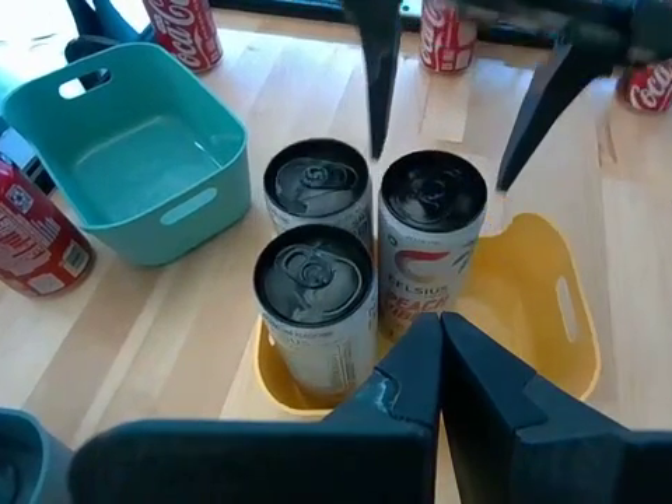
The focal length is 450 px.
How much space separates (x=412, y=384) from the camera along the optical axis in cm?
6.8

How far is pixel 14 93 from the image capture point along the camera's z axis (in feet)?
1.38

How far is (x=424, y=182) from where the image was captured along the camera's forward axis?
233 mm

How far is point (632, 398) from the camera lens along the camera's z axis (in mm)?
313

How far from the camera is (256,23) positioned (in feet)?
2.00

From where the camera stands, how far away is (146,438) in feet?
0.12

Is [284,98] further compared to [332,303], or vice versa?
[284,98]

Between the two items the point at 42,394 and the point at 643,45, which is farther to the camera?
the point at 42,394

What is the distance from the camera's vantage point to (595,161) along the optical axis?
0.44m

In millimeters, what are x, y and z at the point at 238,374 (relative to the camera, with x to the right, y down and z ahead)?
(-73, 93, 350)

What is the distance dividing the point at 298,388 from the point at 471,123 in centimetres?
34.5

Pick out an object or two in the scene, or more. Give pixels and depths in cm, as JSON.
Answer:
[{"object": "can", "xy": [436, 196], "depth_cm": 22.8}]

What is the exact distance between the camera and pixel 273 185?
24.0 cm

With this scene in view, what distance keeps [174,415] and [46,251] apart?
0.16m

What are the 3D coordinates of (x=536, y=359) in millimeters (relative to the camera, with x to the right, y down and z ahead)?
(152, 81, 327)

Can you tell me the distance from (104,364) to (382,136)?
28.1cm

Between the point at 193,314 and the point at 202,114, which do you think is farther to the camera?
the point at 202,114

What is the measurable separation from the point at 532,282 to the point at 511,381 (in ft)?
0.97
